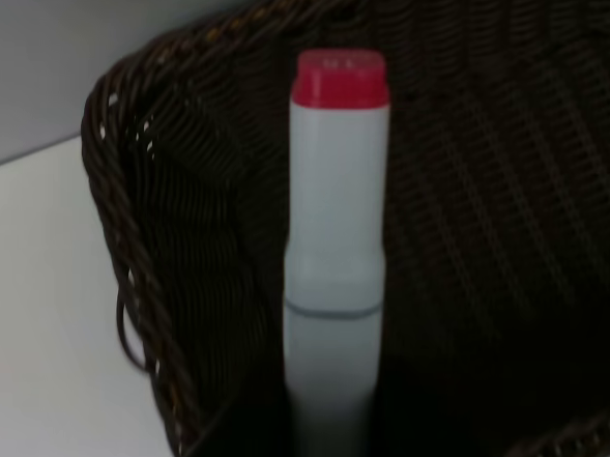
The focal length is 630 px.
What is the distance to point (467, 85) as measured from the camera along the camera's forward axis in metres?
0.320

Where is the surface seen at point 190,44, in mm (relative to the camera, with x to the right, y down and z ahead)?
(-46, -74, 254)

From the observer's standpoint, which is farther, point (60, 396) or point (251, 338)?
point (251, 338)

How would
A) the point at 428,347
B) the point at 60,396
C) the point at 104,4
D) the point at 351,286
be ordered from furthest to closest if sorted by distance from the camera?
the point at 428,347 > the point at 104,4 > the point at 60,396 > the point at 351,286

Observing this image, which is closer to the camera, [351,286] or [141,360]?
[351,286]

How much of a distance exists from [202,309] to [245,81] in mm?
102

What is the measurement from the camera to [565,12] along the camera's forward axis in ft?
1.004

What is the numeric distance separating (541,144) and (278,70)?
0.137m

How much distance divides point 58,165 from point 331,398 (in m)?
0.255

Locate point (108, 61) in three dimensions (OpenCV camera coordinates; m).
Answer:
(-0.088, -0.075, 0.285)

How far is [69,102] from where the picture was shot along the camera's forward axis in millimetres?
301

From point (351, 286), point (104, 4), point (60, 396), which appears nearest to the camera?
point (351, 286)

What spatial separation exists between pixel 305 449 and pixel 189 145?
0.702 ft

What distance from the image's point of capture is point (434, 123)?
320mm

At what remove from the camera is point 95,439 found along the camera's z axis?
0.968ft

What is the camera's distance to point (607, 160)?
31.0 cm

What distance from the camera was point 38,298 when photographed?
30.5cm

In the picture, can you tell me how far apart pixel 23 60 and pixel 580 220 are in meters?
0.264

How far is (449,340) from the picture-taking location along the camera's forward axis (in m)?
0.303

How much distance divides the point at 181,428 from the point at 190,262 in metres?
0.083

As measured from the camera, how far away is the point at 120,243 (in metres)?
0.245

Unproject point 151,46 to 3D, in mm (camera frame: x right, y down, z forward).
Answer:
(-62, -74, 257)

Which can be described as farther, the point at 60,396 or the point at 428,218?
the point at 428,218
